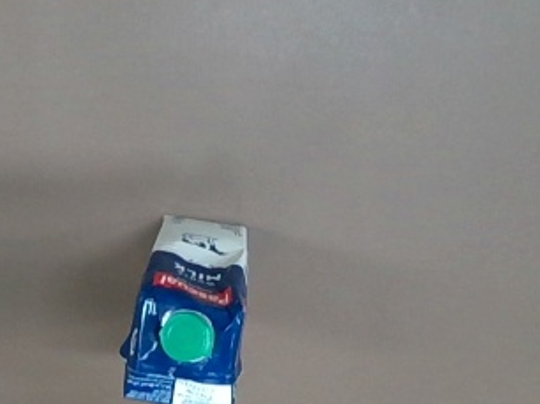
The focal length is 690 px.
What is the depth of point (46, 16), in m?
0.590
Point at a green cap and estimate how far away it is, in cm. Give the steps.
Position in the image: (187, 330)
Edges: (159, 336), (214, 336)
Size in the image = 214 - 159 = 55 px
Real size ≈ 3.4 cm
Depth = focal length * real size / size in the image = 690 * 3.4 / 55 = 42.7 cm
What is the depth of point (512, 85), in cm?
59.2
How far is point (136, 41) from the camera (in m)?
0.592
